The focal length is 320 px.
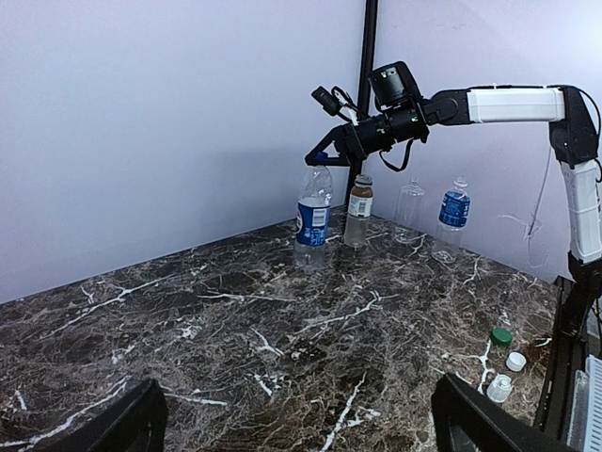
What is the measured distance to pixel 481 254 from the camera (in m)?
0.84

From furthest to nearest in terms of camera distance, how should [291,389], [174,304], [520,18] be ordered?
1. [520,18]
2. [174,304]
3. [291,389]

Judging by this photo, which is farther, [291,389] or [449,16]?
[449,16]

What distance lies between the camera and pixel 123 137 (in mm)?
537

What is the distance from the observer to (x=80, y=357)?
352 millimetres

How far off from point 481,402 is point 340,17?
1.02 meters

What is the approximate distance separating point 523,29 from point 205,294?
1.00m

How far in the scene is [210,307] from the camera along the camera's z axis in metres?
0.50

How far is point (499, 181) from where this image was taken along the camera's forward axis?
757mm

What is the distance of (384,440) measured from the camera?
11.55 inches

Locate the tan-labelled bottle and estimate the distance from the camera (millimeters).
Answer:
(358,209), 717 millimeters

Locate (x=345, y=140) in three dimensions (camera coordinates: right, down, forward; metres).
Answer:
(0.084, -0.137, 0.497)

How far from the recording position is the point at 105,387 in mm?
319

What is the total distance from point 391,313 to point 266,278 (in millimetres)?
238

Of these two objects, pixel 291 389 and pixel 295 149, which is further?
pixel 295 149

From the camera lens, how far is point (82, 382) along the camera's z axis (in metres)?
0.32

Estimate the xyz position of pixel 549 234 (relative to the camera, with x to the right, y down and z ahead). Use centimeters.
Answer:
(68.8, 1.8, 67.6)

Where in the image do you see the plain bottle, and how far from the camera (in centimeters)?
(409, 209), 81.2 centimeters

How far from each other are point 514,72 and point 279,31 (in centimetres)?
62.7
